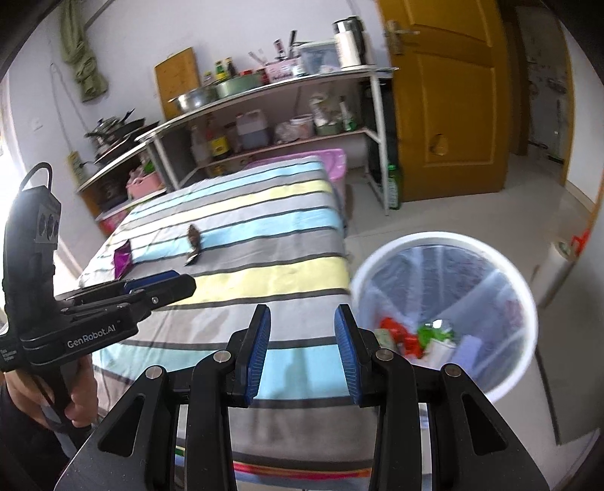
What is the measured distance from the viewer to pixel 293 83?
75.1 cm

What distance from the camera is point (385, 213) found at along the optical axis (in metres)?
1.122

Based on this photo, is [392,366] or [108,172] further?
[108,172]

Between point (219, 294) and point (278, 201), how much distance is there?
7.42 inches

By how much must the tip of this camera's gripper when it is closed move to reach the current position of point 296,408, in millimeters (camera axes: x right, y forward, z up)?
(-4, 9, -72)

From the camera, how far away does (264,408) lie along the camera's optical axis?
141 millimetres

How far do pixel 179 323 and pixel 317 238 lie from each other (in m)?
0.186

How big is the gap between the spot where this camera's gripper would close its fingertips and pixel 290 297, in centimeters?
9.0

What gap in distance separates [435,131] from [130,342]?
1320 mm

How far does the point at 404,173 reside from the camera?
1061 mm

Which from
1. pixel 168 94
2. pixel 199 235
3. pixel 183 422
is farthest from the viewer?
pixel 168 94

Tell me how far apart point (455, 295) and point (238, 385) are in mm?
366

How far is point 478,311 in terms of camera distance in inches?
10.32

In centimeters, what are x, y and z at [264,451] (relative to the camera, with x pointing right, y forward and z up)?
(-2.4, 11.4, -13.4)

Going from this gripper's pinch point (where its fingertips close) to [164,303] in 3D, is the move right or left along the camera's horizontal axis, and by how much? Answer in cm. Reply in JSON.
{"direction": "left", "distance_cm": 9.7}

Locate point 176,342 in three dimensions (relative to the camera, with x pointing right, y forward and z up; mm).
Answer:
(-126, 200, -90)

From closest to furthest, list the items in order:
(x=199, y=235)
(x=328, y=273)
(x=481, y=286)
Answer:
(x=328, y=273) < (x=481, y=286) < (x=199, y=235)

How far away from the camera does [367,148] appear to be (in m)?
1.239

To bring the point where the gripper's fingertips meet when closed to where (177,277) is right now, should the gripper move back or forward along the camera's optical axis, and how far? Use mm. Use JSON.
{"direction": "forward", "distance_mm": 28}

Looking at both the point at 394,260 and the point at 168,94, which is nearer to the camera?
the point at 394,260

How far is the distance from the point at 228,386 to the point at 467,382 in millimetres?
83

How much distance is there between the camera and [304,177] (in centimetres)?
42.5

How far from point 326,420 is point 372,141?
1.285 meters

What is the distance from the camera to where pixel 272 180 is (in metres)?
0.443

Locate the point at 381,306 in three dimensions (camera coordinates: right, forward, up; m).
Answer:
(0.115, 0.311, -0.074)

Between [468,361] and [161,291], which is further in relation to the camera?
[468,361]

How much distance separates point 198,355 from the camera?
18.5 cm
